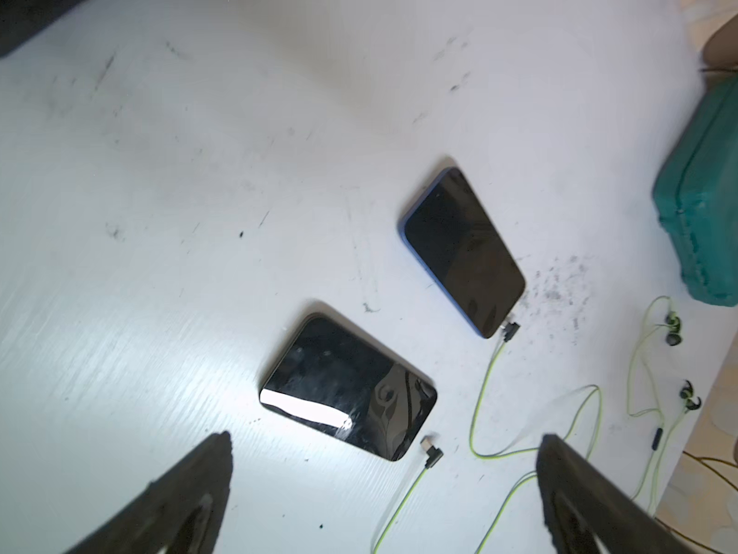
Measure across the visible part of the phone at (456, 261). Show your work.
Real size: about 7.2 cm
Edge pixels: (434, 279), (496, 230)
Size in pixels = sqrt((496 - 434)^2 + (279 - 230)^2) = 79 px
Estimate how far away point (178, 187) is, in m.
0.174
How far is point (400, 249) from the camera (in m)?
0.245
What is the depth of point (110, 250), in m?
0.165
